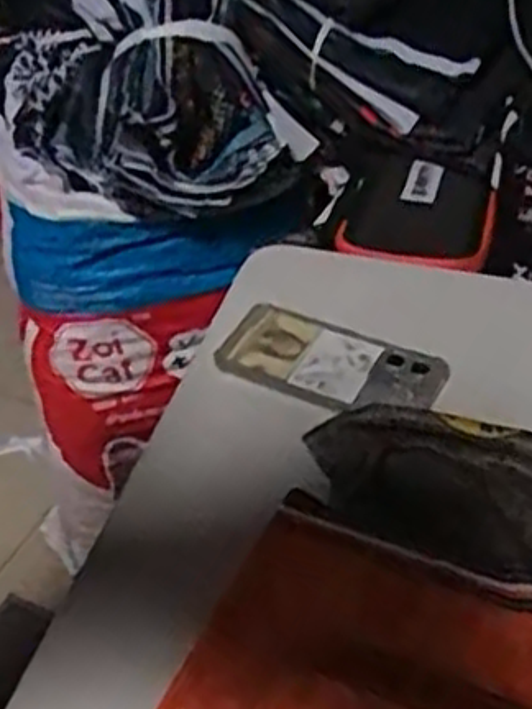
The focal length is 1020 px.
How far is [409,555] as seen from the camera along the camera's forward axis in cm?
66.3

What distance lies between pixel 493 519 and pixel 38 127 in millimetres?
642

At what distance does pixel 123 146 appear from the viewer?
3.166ft

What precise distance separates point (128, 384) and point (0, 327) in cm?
77.5

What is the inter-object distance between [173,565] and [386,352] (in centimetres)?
23.6

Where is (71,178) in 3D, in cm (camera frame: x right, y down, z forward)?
(-20.0, -18.2, 104.9)

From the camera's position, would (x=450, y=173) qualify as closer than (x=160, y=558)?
No

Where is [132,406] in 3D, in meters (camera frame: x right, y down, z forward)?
(-0.166, 0.064, 1.264)

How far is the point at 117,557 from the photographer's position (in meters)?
0.665

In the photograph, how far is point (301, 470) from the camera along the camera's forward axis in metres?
0.710

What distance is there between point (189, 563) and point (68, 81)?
0.599 metres

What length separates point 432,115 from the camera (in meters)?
1.006

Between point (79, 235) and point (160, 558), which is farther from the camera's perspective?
point (79, 235)

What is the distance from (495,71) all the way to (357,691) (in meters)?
0.638

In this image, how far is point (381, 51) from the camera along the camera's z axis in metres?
1.020

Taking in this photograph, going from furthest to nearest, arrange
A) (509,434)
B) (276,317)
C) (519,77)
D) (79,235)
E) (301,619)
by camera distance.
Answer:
(79,235) > (519,77) > (276,317) > (509,434) > (301,619)

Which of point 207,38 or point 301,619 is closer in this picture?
point 301,619

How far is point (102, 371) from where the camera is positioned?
1232mm

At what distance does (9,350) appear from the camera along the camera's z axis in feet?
6.299

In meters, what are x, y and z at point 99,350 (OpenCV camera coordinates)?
(-0.197, -0.005, 1.206)

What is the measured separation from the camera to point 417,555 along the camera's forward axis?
662mm

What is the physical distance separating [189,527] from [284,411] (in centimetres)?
11.7

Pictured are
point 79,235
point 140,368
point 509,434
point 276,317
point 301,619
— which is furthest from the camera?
point 140,368
